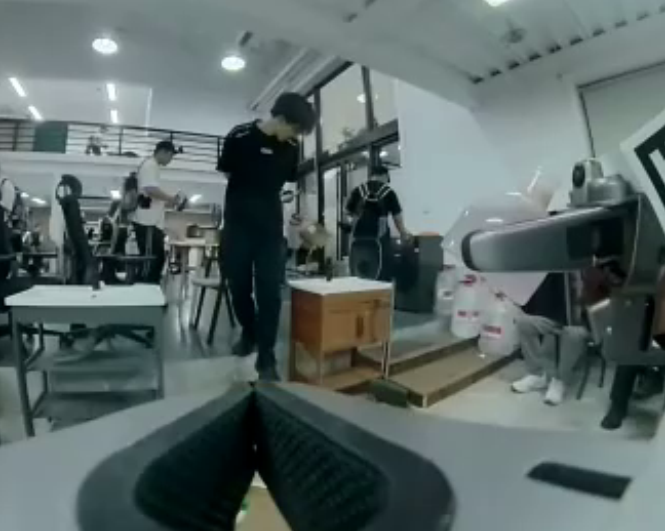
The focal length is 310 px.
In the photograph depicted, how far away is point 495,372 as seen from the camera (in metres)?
2.446

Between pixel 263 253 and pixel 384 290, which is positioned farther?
pixel 384 290

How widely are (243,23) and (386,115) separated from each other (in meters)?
3.320

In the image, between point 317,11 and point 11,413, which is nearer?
point 11,413

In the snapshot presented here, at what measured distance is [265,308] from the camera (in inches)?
71.63

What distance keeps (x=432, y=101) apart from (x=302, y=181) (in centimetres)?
335.5

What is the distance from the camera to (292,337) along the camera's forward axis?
2.066m

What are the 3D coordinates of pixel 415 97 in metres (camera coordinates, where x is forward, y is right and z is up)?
(3.902, 1.214, 2.213)

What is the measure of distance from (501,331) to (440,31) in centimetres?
254.5

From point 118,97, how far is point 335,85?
5.085 m

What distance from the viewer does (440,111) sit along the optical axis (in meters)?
3.656

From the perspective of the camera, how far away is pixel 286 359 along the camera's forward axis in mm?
2117

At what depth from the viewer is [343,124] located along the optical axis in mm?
5386

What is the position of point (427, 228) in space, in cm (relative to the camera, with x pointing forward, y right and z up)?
(403.5, 122.7, 45.2)

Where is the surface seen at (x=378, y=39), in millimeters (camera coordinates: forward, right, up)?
(2288, 490, 1883)

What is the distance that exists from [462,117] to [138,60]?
622.4 cm

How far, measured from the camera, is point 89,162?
4854mm

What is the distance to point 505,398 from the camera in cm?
203.5

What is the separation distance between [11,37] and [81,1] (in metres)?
5.659

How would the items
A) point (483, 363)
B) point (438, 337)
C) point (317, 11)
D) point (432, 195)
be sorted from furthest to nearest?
point (432, 195)
point (438, 337)
point (483, 363)
point (317, 11)

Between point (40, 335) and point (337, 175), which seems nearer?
point (40, 335)

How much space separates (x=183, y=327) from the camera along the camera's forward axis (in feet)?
7.594

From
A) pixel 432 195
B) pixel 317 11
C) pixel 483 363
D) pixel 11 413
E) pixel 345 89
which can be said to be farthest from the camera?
pixel 345 89
